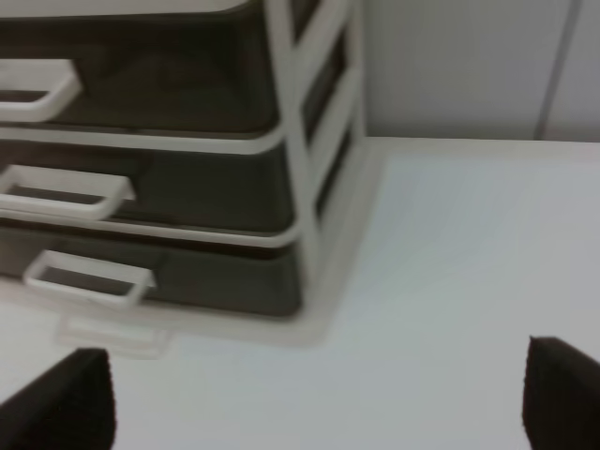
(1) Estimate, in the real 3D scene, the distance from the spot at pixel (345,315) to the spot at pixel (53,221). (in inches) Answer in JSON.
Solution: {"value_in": 9.4}
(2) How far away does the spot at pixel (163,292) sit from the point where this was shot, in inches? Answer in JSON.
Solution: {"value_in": 18.6}
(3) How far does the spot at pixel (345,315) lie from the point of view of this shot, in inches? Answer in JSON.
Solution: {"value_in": 18.3}
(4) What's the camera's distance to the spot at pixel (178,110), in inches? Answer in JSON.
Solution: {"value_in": 13.0}
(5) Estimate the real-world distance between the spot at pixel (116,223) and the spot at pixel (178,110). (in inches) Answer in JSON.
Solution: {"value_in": 4.9}
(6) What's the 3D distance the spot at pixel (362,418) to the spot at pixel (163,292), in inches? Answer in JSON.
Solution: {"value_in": 7.5}
